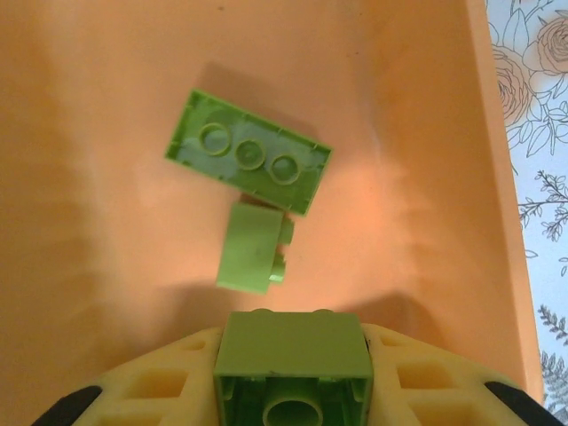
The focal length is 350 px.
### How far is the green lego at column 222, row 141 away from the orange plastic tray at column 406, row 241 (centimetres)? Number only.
9.2

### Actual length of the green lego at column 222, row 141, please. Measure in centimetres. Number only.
6.3

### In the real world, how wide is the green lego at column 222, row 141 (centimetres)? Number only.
3.0

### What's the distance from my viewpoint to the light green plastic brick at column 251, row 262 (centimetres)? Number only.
12.7

